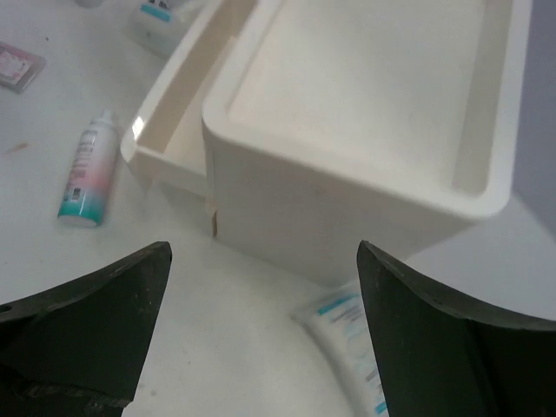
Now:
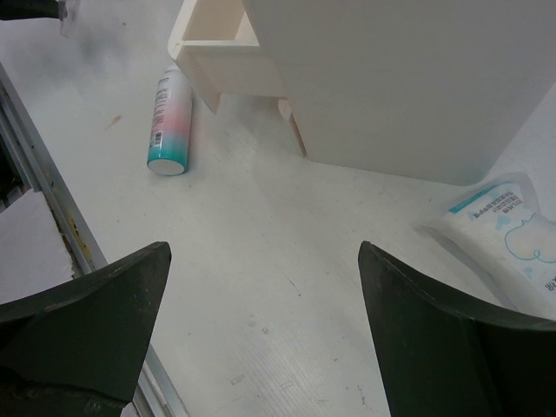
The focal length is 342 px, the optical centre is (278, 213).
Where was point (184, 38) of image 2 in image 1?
[137, 142]
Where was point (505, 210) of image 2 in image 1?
[351, 320]
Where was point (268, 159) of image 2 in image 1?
[181, 231]
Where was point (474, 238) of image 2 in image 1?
[329, 337]
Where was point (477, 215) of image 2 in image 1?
[334, 319]
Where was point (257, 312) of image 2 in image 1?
[148, 375]
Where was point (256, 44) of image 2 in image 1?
[202, 174]
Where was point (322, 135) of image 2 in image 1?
[235, 236]
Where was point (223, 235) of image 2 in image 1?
hidden
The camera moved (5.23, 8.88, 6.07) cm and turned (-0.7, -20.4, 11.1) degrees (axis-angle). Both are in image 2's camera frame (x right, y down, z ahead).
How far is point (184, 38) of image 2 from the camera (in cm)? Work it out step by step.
Match in image 1: (137, 142)
Lens distortion: small
With the camera's turn undone = (137, 142) rotated by (0.7, 20.4, -11.1) degrees = (255, 159)
Disparity in y = 159 − 38 = 121 px
Pixels from centre = 159 − 213 = -54 px
Depth = (focal length × move down − pixels from centre × move ahead) ÷ disparity = (342 × 8.88 − (-54) × 6.07) ÷ 121 = (3036.96 − (-327.78)) ÷ 121 = 3364.74 ÷ 121 = 27.8 cm
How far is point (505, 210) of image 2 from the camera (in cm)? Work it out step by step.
Match in image 1: (351, 320)
Lens distortion: small
With the camera's turn undone = (351, 320) rotated by (0.7, 20.4, -11.1) degrees = (518, 301)
Disparity in y = 301 − 210 = 91 px
Pixels from centre = 301 − 213 = 88 px
Depth = (focal length × move down − pixels from centre × move ahead) ÷ disparity = (342 × 8.88 − 88 × 6.07) ÷ 91 = (3036.96 − 534.16) ÷ 91 = 2502.8 ÷ 91 = 27.5 cm
